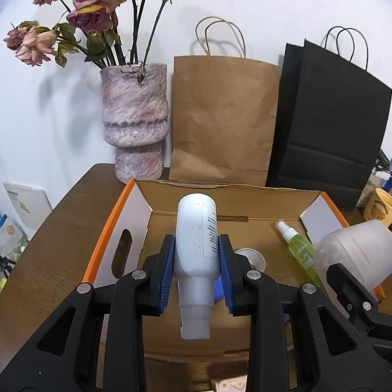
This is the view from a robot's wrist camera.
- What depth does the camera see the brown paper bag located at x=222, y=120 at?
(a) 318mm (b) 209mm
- (a) 318mm
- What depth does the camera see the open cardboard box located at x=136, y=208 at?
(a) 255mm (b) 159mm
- (a) 255mm
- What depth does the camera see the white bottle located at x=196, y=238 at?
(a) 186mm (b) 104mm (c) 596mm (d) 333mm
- (b) 104mm
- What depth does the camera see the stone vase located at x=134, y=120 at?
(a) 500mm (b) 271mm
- (b) 271mm
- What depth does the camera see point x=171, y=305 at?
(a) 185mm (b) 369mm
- (a) 185mm
